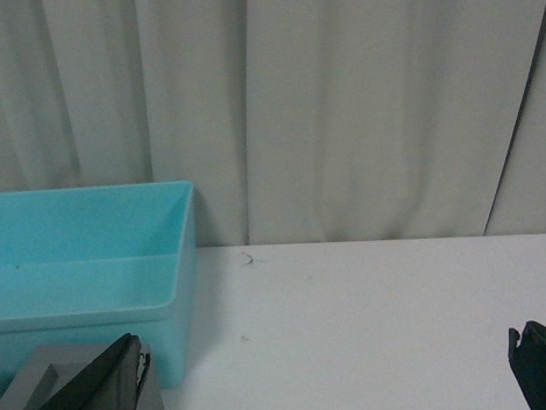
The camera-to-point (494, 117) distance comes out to 52.5cm.
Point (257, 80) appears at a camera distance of 50.0cm.
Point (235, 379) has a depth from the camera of 42.1cm.
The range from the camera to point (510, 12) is 46.7cm.
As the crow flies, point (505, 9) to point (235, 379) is 44.4cm.
